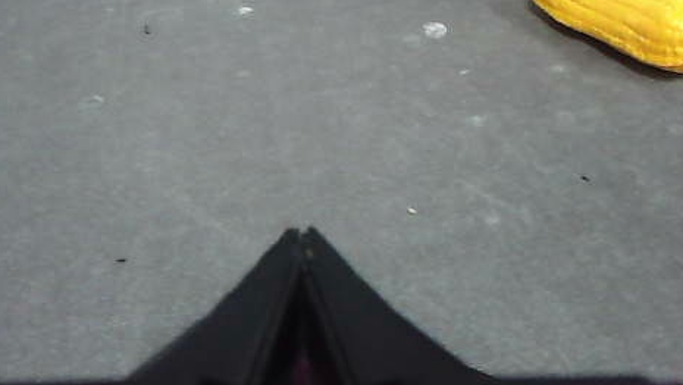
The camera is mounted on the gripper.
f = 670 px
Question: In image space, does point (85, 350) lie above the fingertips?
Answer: no

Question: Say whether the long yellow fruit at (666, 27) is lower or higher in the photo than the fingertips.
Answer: higher

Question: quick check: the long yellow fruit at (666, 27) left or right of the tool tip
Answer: right

